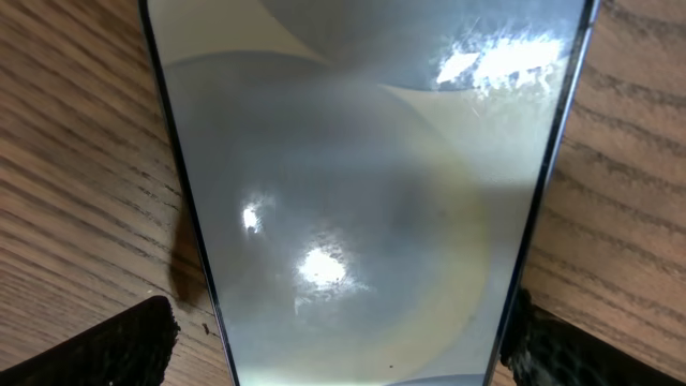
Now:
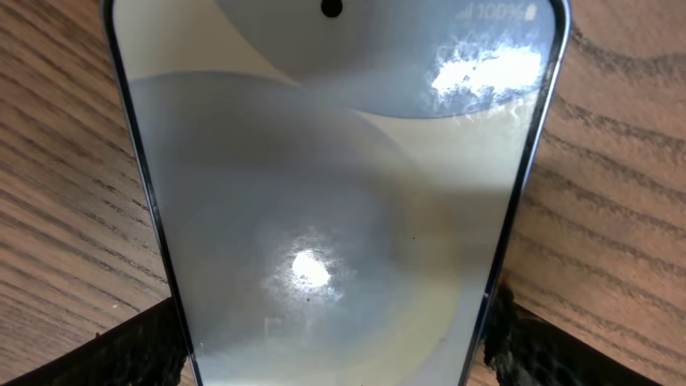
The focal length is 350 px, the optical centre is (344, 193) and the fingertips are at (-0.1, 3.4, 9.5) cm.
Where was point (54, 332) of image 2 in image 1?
[92, 318]
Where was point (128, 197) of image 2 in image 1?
[161, 183]
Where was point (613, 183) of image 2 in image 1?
[647, 154]
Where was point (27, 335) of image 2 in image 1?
[67, 320]
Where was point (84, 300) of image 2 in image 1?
[120, 286]
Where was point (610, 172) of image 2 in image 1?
[643, 142]
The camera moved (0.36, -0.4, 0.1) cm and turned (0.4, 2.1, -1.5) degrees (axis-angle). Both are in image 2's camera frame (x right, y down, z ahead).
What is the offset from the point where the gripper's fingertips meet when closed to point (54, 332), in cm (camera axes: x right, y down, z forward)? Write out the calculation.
Same point in image 1: (92, 318)
Lens distortion: small
Without the rotation = (92, 318) rotated by (-0.4, -2.1, 1.5) degrees = (68, 317)
Shift in y = 317 - 332 = -15 px
Pixels from centre = 317 - 193 = 124 px
Depth = (focal length * move down - pixels from centre * move ahead) / shift = (350 * (-0.4) - 124 * 0.1) / (-15) = (-140 - 12.4) / (-15) = -152.4 / (-15) = 10.2 cm
Right of the camera: about -8.6 cm
Down from the camera: about 4.1 cm
From the fingertips = (right, down, depth) - fingertips = (-8.6, 4.1, 10.2) - (-0.1, 3.4, 9.5) = (-8.5, 0.7, 0.7) cm
Between the fingers? no
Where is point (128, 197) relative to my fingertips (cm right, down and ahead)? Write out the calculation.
Same point in image 1: (161, 183)
Lens distortion: small
Without the rotation = (161, 183) rotated by (-0.4, -2.1, 1.5) degrees = (145, 180)
Shift in x = 145 - 128 = 17 px
Pixels from centre = 145 - 344 = -199 px
Depth = (focal length * move right - pixels from centre * move ahead) / shift = (350 * 0.36 - (-199) * 0.1) / 17 = (126 - (-19.9)) / 17 = 145.9 / 17 = 8.6 cm
Right of the camera = (x - centre x) * depth / focal length = (128 - 344) * 8.6 / 350 = -5.3 cm
Down from the camera = (y - centre y) * depth / focal length = (197 - 193) * 8.6 / 350 = 0.1 cm
From the fingertips = (right, down, depth) - fingertips = (-5.3, 0.1, 8.6) - (-0.1, 3.4, 9.5) = (-5.2, -3.3, -0.9) cm
Between the fingers? no
